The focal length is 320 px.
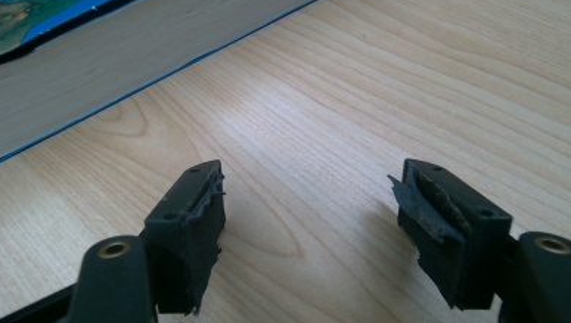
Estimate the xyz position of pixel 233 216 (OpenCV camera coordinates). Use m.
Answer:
(-0.017, 0.018, 0.108)

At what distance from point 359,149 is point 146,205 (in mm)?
79

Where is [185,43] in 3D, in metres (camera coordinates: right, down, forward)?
(-0.042, -0.049, 0.134)

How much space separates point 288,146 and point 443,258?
0.067 m

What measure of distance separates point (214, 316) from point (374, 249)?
5.3cm

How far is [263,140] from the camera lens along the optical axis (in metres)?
0.123

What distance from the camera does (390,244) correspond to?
4.07 inches

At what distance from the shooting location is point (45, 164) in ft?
0.383

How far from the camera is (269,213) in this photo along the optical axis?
108mm

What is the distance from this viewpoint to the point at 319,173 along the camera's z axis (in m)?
0.116

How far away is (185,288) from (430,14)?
0.170 m

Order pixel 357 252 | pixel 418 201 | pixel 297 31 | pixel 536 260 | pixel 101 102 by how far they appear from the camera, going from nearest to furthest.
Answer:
pixel 536 260
pixel 418 201
pixel 357 252
pixel 101 102
pixel 297 31

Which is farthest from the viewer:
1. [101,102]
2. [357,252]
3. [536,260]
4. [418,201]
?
[101,102]

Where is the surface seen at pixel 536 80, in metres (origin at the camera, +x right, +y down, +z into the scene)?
(0.111, -0.036, 0.141)

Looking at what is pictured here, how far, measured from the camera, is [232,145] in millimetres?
122

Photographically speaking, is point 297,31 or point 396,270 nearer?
point 396,270

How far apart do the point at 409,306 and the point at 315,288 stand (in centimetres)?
2.8

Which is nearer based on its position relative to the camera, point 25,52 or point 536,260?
point 536,260

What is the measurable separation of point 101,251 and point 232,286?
0.145 ft

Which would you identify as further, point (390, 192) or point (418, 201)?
point (390, 192)

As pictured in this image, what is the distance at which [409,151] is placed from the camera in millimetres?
122

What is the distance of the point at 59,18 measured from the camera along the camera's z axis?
10.0 centimetres

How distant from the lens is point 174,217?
0.066 m
